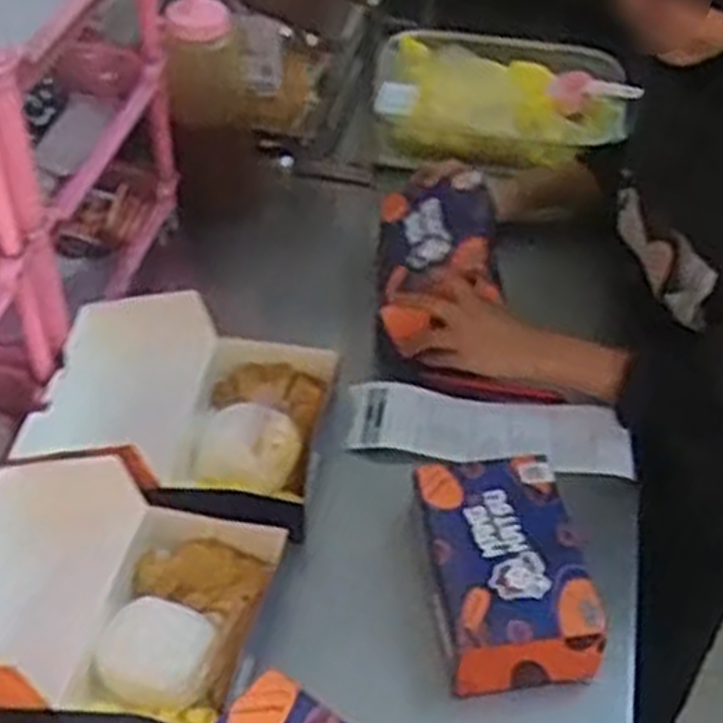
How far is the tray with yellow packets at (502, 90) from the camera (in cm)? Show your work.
Opposite edges: (372, 106), (631, 106)
Physical size: about 30.5 cm
Size in the image = 631 - 372 = 259 px
Focal length: about 1090 px
Depth = focal length * physical size / size in the image = 1090 * 30.5 / 259 = 128.4 cm
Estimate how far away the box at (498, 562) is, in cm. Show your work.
Opposite edges: (491, 460), (536, 686)
Physical size: about 17.8 cm
Size in the image = sqrt((536 - 491)^2 + (686 - 460)^2) = 230 px
Depth = focal length * physical size / size in the image = 1090 * 17.8 / 230 = 84.4 cm
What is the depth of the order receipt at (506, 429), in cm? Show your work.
Opposite edges: (350, 415), (630, 446)
Physical size: about 25.4 cm
Size in the image = sqrt((630 - 350)^2 + (446 - 415)^2) = 282 px
Depth = focal length * physical size / size in the image = 1090 * 25.4 / 282 = 98.2 cm
